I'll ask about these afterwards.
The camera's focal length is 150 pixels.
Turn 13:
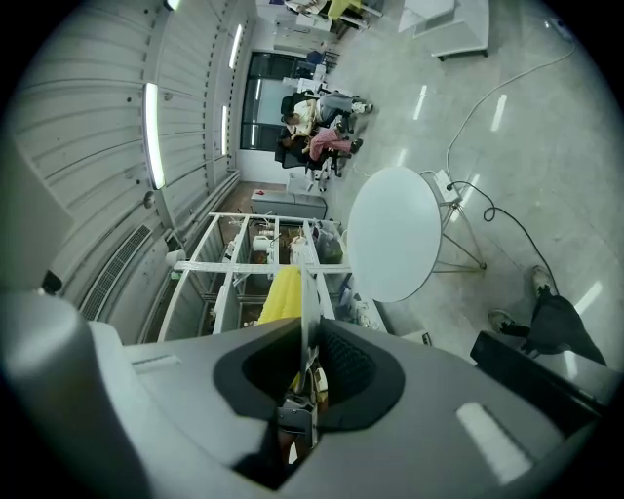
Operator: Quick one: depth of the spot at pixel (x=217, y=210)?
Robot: It's about 10.0ft away.
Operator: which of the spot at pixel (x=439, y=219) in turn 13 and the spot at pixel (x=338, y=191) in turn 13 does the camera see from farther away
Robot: The spot at pixel (x=338, y=191) in turn 13 is more distant.
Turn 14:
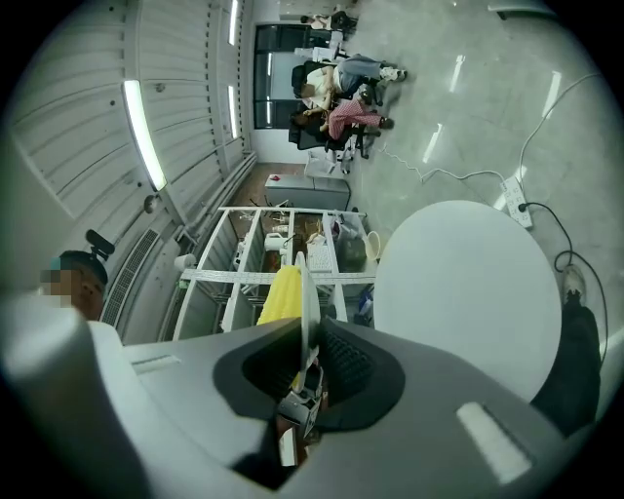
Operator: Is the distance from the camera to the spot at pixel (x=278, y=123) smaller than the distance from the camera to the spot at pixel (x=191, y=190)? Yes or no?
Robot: No.
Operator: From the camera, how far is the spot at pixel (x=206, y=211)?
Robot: Roughly 6.9ft from the viewpoint.
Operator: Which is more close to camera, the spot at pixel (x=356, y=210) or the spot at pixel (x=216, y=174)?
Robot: The spot at pixel (x=356, y=210) is closer to the camera.
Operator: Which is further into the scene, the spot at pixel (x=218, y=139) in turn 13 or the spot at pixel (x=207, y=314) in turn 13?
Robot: It's the spot at pixel (x=218, y=139) in turn 13.
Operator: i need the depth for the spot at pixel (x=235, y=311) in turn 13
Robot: It's about 4.3ft away.
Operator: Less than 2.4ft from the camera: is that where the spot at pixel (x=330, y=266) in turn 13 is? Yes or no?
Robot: No.
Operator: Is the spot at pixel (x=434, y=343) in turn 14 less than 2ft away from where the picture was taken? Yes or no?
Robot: Yes.
